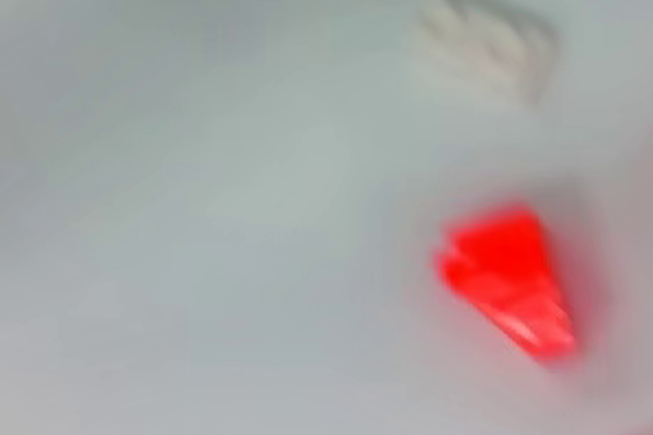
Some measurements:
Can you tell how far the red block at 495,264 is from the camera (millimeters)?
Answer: 286 millimeters
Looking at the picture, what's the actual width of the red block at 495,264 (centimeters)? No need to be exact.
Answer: 2 centimeters
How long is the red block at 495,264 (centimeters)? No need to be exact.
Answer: 3 centimeters
